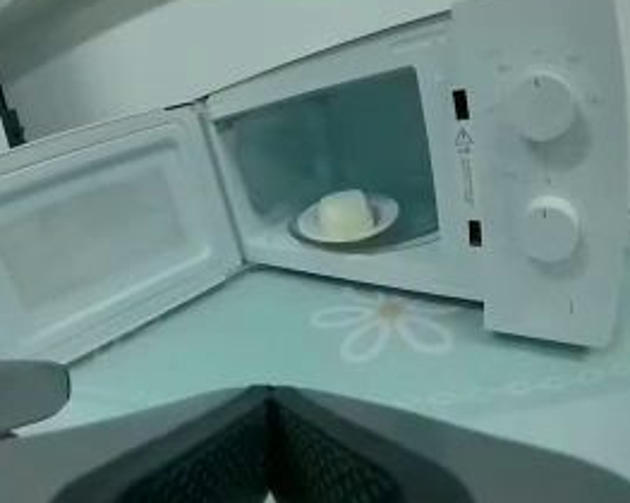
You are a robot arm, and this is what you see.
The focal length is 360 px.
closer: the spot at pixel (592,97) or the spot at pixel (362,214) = The spot at pixel (592,97).
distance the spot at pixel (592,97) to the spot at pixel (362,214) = 10.5 inches.
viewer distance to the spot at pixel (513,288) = 10.0 inches.
